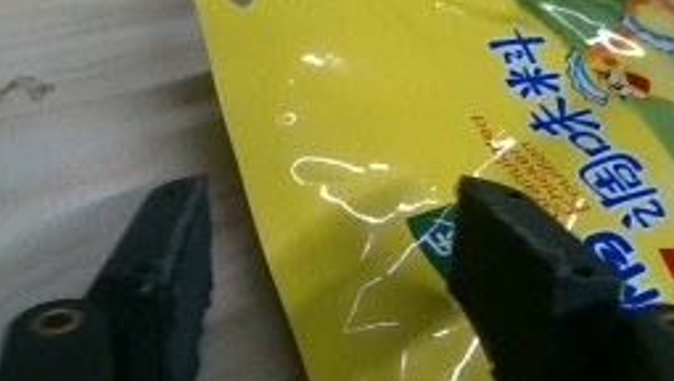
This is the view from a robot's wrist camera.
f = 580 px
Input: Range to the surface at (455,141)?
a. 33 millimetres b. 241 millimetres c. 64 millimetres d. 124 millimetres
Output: d. 124 millimetres
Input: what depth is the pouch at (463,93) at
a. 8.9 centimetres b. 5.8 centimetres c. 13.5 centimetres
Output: c. 13.5 centimetres
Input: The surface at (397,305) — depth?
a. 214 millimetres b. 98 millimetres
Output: b. 98 millimetres
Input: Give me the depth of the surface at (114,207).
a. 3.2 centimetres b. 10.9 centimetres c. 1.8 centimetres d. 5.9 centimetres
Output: b. 10.9 centimetres
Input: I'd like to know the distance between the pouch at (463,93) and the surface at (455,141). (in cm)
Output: 1.6 centimetres
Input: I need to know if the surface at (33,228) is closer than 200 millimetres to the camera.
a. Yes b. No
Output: a. Yes
